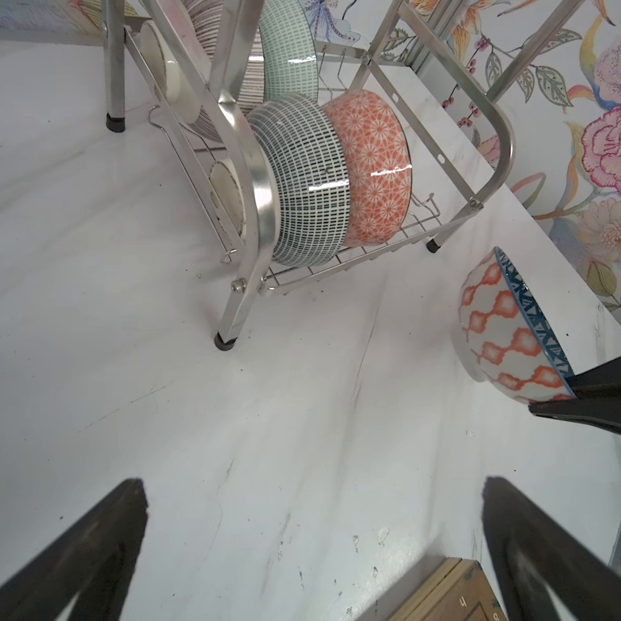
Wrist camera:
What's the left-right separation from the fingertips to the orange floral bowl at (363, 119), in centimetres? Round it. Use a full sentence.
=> The side-to-side move that centers the gripper on the orange floral bowl at (363, 119) is 4 centimetres to the right.
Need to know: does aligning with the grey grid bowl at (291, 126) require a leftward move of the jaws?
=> Yes.
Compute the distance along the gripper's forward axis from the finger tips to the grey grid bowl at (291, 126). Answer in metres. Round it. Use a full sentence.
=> The approach depth from the fingertips to the grey grid bowl at (291, 126) is about 0.17 metres.
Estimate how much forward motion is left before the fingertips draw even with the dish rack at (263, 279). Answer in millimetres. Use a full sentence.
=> Along where the gripper points, the separation between its tips and the dish rack at (263, 279) is 137 millimetres.
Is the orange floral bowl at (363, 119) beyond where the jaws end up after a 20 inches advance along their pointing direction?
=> No.
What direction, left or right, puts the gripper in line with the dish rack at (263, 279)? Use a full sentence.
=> Measured against the claw, the dish rack at (263, 279) lies left.
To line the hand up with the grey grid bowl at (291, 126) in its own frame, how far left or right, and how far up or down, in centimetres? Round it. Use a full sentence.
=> The gripper should go 1 centimetre to the left and 8 centimetres up.
